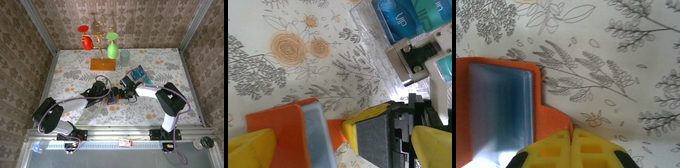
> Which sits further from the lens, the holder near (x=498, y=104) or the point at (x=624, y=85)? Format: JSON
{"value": "holder near (x=498, y=104)"}
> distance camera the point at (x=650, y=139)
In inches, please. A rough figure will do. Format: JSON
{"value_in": 3}
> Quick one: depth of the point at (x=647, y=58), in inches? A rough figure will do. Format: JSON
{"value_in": 3}
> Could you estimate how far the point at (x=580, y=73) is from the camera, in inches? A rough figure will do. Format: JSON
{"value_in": 3}
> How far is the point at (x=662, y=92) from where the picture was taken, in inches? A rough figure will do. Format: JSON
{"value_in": 3}
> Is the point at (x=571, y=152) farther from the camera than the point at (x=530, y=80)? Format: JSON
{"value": false}
